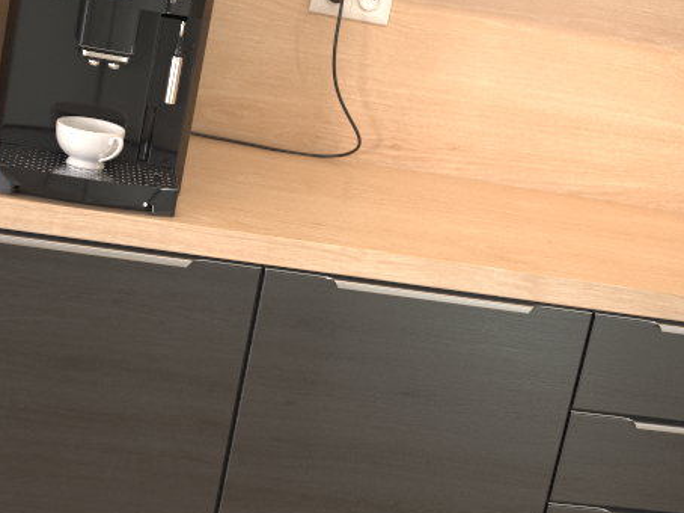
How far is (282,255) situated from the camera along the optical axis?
1870 millimetres

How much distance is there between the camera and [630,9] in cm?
247

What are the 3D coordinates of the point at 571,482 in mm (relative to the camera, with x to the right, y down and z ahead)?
(351, 342, 2059)

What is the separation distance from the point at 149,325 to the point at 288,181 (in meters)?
0.43

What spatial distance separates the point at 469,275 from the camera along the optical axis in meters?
1.93

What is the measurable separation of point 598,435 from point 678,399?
0.44 ft

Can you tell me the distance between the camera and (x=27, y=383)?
1862 mm

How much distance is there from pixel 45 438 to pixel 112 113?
464mm

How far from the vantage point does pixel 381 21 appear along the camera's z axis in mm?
2388

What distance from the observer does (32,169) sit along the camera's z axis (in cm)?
179

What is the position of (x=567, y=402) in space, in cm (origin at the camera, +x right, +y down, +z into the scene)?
(34, 22, 202)

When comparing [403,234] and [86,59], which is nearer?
[86,59]

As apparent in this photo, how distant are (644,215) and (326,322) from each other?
865 mm

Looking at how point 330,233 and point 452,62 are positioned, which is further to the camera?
point 452,62

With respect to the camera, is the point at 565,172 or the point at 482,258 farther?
the point at 565,172

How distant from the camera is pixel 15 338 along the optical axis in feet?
6.04

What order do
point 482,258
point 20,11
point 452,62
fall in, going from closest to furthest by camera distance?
point 20,11
point 482,258
point 452,62

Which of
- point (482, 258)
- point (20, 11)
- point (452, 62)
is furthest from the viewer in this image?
point (452, 62)

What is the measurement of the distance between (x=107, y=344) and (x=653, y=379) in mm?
814

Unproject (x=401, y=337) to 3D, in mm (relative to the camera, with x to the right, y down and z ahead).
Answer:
(86, 115, 1937)

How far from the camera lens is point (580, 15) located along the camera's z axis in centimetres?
245

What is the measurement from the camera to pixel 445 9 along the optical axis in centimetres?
240

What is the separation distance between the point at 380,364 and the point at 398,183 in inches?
19.7
